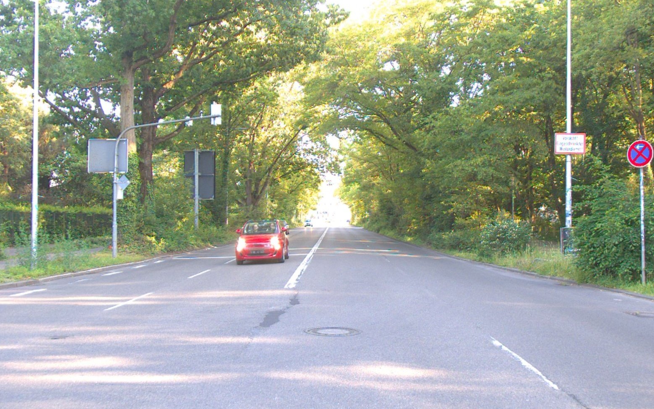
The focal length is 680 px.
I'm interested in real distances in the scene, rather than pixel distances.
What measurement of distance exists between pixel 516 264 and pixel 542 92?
40.0 ft

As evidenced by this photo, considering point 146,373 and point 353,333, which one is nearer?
point 146,373

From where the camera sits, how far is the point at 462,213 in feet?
119

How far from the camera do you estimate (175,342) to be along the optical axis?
8318 mm

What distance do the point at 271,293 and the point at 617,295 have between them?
289 inches

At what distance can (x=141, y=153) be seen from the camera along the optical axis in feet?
111

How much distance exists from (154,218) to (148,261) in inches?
190

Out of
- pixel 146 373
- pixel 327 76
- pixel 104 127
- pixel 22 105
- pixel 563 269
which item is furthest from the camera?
pixel 22 105

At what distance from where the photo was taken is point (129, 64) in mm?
29585

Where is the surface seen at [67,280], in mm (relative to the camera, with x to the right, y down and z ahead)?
(-7428, 2080, 19587)

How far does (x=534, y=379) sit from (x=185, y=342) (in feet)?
14.0

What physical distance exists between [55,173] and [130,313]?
5171cm

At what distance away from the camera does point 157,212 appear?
34.1 metres

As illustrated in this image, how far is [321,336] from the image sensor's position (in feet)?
28.2

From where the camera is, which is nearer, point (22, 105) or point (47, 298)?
point (47, 298)

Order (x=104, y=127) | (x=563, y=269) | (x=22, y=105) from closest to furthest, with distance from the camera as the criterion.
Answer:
(x=563, y=269) < (x=104, y=127) < (x=22, y=105)

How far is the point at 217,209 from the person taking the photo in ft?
163

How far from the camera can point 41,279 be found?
19.3 meters

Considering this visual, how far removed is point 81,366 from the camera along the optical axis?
285 inches

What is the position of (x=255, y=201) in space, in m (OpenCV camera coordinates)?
(-7.42, -0.27, 70.71)

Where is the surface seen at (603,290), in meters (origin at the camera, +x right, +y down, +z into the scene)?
(6.40, 1.90, 15.43)

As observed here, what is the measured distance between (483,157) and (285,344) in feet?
75.1

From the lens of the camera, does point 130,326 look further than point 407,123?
No
